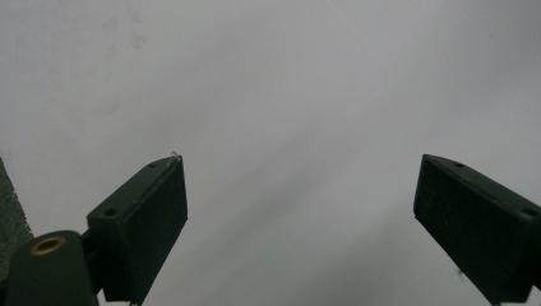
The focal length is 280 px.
What's the depth to the spot at pixel column 107, row 102? [m]
approximately 0.191m
What's the depth to the spot at pixel column 393, row 41? [m]
approximately 0.189m
What's the depth to the spot at pixel column 167, row 154? [m]
approximately 0.177m
What's the depth to the spot at pixel column 169, row 115? [m]
approximately 0.185m
What's the depth to the spot at pixel column 327, row 89? [m]
approximately 0.182m
